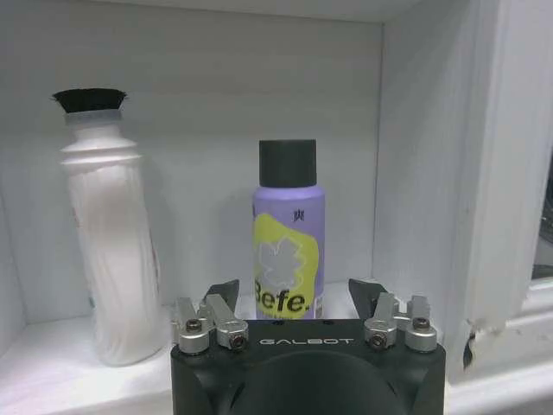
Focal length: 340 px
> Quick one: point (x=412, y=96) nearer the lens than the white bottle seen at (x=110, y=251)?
no
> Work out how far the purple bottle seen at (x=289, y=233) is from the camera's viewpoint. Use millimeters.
195
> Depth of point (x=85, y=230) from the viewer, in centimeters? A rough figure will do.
17
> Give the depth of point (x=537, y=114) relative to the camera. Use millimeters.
174
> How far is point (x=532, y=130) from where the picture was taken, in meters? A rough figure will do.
0.18
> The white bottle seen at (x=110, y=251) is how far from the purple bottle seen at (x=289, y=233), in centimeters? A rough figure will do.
10
